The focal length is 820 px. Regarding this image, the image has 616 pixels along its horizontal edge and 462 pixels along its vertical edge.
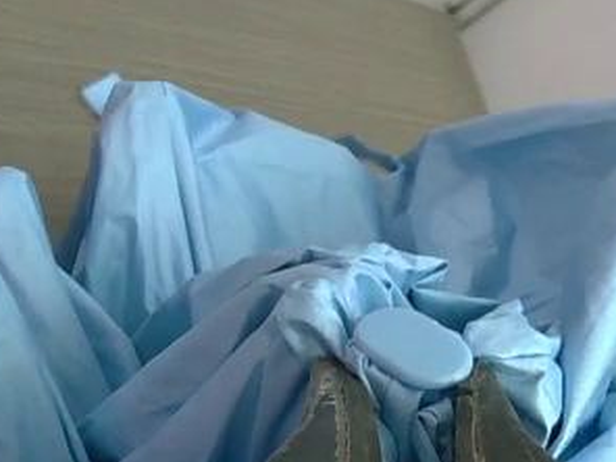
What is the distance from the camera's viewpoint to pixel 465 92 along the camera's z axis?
83.0 centimetres

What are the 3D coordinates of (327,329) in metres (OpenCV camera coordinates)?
(0.004, 0.018, 0.148)

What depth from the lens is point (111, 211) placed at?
0.221m

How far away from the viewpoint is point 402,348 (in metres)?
0.139

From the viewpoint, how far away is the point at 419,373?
0.433 feet

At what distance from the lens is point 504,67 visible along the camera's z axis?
2.920 feet

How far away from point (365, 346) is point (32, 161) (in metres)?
0.368

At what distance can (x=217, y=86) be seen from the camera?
592 millimetres

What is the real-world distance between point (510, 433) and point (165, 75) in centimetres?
49.3

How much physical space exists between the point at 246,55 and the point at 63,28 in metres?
0.143

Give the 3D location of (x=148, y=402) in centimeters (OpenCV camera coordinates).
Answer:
(-3.5, 3.9, 18.8)

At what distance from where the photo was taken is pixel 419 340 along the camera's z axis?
0.468 ft

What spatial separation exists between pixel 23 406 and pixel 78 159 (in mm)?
314

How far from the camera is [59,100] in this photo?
500mm

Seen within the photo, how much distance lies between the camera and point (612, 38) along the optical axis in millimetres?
796

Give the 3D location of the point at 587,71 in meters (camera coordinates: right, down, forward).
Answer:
(0.286, -0.164, 0.814)

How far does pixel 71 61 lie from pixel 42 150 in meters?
0.070
